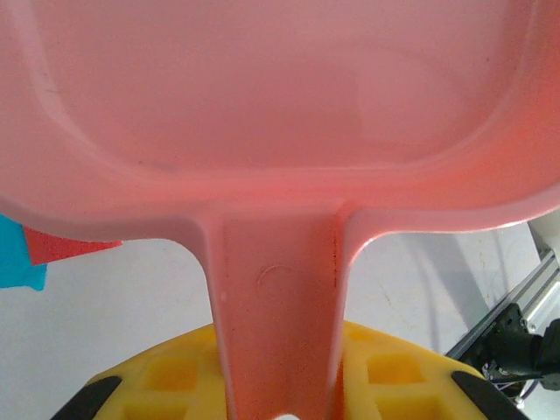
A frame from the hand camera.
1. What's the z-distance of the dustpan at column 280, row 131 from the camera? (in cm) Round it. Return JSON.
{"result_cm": 9}
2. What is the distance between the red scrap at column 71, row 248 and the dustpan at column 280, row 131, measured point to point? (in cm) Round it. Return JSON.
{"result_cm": 27}
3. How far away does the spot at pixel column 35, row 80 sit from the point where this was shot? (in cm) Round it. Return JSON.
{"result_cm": 8}
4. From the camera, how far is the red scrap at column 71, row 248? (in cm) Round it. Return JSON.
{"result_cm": 28}
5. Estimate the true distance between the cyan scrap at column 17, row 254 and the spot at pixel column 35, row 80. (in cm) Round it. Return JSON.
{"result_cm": 24}
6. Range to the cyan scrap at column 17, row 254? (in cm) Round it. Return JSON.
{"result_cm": 26}
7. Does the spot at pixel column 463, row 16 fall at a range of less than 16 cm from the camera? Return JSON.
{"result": true}
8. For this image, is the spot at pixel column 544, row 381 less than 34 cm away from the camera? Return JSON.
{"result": false}
